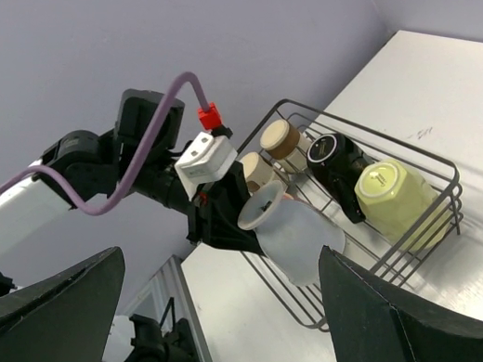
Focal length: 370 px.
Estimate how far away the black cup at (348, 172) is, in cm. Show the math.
Real span ≈ 7.6 cm
Opposite edges: (327, 190), (368, 156)
Span in the image = √((368 − 327)² + (190 − 156)²) = 53 px
Distance = focal length × real span / span in the image = 370 × 7.6 / 53 = 53.1 cm
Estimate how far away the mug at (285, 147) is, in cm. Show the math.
Real span ≈ 6.5 cm
Opposite edges: (274, 159), (300, 134)
Span in the image = √((300 − 274)² + (159 − 134)²) = 36 px
Distance = focal length × real span / span in the image = 370 × 6.5 / 36 = 66.8 cm
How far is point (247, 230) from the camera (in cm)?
42.5
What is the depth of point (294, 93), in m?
0.799
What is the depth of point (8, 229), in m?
0.423
